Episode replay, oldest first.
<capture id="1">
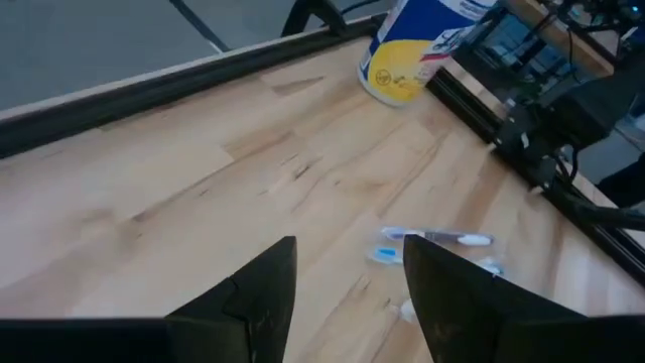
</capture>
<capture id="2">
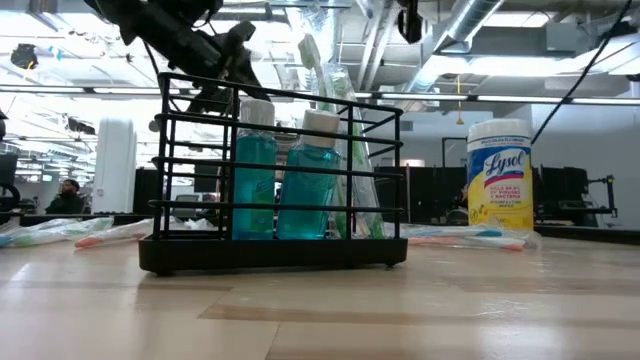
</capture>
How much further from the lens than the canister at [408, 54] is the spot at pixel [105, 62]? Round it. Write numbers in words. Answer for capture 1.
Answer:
ninety-four centimetres
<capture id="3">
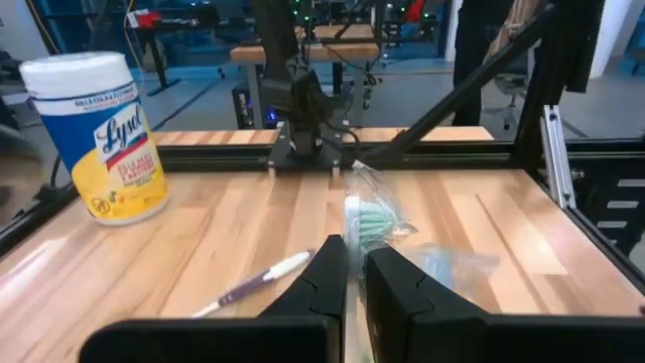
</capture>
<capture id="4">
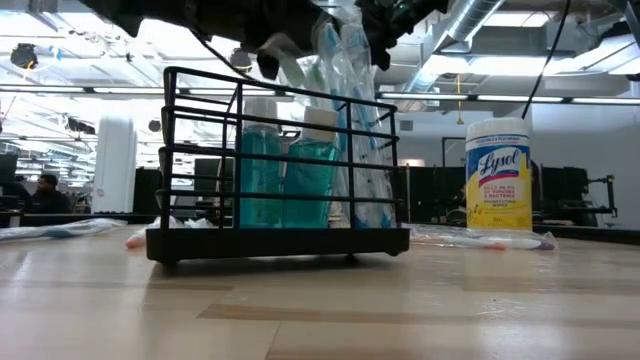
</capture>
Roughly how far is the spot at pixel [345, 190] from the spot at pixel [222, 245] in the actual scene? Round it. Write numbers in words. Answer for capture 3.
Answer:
twenty centimetres
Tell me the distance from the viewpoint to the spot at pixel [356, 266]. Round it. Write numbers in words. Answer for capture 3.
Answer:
nine centimetres
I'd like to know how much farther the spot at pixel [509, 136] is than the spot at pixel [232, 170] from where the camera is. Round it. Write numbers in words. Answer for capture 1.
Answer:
twenty-four centimetres
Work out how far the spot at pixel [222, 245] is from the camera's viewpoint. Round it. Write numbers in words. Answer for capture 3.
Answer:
forty-one centimetres
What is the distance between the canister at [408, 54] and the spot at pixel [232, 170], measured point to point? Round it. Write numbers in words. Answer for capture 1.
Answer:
twenty-nine centimetres
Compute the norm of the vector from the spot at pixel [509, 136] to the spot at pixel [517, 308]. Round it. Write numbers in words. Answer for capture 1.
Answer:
sixty centimetres
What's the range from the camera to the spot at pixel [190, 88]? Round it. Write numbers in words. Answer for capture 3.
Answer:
four hundred twelve centimetres
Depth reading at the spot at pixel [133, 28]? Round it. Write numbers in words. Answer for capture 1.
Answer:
one hundred fifty-five centimetres
